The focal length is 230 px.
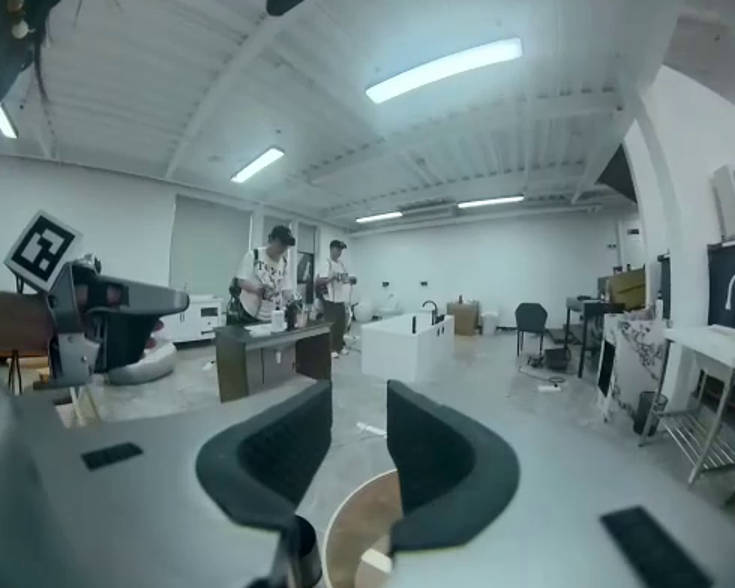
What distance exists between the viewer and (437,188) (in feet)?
12.009

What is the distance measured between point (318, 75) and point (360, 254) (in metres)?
4.710

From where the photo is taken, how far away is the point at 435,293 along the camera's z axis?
507.0cm

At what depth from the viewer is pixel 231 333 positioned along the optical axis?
1307 millimetres

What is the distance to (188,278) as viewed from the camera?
3.133m

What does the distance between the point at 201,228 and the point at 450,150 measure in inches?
163.95

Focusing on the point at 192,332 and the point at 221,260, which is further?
the point at 221,260

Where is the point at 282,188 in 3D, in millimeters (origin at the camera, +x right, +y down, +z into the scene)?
(-1497, -1854, 3564)

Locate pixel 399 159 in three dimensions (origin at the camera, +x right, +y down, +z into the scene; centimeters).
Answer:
(47.5, -190.2, 287.4)

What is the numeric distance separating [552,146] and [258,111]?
3.602m

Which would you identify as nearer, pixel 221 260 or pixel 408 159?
pixel 408 159

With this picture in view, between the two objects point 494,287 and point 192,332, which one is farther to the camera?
point 494,287

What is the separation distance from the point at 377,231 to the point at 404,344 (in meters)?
3.804

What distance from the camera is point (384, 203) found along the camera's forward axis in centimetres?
426.0

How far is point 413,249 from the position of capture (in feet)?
17.264

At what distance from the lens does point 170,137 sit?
1759 mm

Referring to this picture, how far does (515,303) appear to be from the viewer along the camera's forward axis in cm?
418.9
